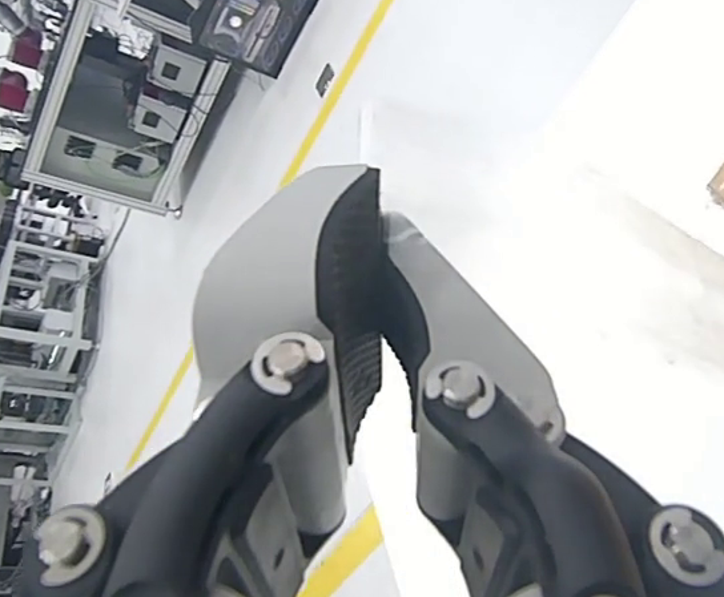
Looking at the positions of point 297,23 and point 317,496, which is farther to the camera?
point 297,23

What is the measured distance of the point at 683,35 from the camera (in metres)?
0.454

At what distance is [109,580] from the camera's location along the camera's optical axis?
0.072m

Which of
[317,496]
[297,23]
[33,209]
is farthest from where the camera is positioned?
[33,209]

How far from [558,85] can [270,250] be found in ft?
4.780

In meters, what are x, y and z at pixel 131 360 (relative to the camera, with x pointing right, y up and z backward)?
(-1.350, -0.362, -3.824)

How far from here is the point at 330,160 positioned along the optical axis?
224.6cm

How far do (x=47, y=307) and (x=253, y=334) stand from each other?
541.0 centimetres

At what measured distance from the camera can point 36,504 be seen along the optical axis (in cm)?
501.4

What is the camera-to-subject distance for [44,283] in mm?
4990

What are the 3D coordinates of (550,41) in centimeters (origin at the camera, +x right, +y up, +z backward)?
(45.1, 61.2, -145.2)

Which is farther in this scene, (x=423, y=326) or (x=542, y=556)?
(x=423, y=326)

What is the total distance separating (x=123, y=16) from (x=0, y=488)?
384.2 cm

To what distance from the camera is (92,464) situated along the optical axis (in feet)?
13.189

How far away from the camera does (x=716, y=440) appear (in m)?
0.397

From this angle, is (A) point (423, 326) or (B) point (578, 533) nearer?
(B) point (578, 533)

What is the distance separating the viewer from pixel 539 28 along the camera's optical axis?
149.2 cm

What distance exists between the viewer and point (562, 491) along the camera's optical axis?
7.6cm

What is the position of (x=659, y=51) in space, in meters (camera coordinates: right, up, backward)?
(0.233, 0.192, -0.470)

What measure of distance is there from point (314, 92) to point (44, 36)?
1.890 m

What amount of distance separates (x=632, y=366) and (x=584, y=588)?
423 mm

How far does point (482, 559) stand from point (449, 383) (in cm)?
2.3

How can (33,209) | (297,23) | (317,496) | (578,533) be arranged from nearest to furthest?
(578,533) → (317,496) → (297,23) → (33,209)
